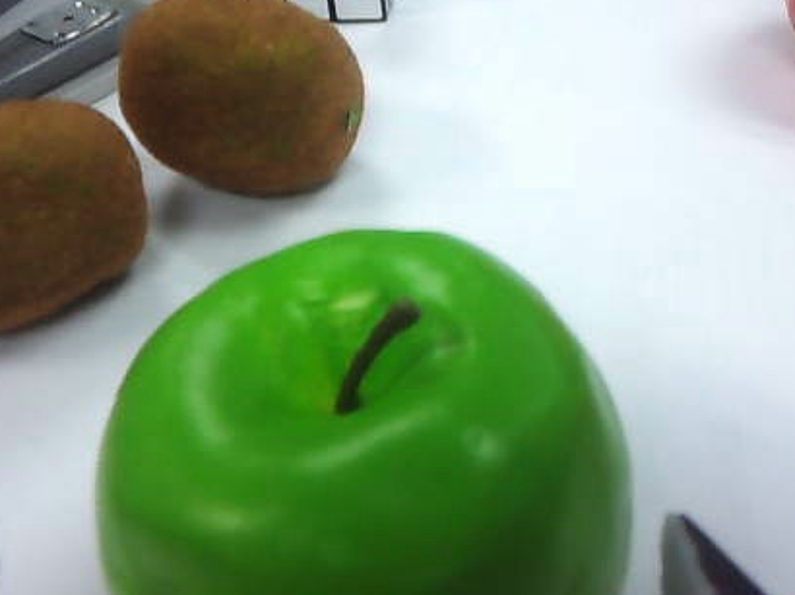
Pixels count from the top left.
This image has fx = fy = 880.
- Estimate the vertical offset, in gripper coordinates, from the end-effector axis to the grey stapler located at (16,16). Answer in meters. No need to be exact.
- It's 0.02 m down.
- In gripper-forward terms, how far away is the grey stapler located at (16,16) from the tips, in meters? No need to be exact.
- 0.23 m ahead.
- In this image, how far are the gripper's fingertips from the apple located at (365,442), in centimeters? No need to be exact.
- 2 cm from the fingertips.
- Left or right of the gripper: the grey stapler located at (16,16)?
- left
